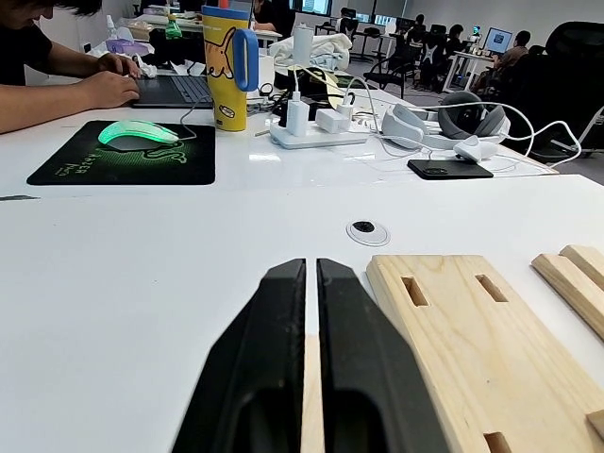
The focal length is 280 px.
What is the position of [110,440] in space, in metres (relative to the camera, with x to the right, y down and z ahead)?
(-0.117, 0.114, 0.169)

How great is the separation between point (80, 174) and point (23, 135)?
204mm

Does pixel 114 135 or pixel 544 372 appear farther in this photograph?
pixel 114 135

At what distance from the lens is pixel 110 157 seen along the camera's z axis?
45.4 centimetres

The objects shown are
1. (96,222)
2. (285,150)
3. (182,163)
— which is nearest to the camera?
(96,222)

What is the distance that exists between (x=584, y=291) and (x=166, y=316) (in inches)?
16.50

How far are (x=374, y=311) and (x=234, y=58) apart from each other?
0.61m

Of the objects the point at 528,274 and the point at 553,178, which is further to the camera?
the point at 553,178

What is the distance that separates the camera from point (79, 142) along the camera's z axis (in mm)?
485

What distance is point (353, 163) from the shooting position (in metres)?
0.56

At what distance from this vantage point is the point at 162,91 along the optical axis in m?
0.77

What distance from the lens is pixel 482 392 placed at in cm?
19.6

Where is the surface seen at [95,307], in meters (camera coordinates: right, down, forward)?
(-0.177, 0.049, 0.239)

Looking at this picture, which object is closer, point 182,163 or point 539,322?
point 539,322

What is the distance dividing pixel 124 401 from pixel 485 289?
1.063 feet

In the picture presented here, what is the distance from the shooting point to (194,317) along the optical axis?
243 millimetres

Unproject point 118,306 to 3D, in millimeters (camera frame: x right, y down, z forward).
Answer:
(-160, 49, 242)

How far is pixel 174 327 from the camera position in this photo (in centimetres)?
23.3

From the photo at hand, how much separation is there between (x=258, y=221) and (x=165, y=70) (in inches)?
35.78

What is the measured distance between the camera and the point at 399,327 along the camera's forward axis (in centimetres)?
24.1

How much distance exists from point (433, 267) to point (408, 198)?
7.85 inches

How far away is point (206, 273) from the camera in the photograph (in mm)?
284

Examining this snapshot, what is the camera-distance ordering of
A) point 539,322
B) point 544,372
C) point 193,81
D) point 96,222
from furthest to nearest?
point 193,81 → point 96,222 → point 539,322 → point 544,372
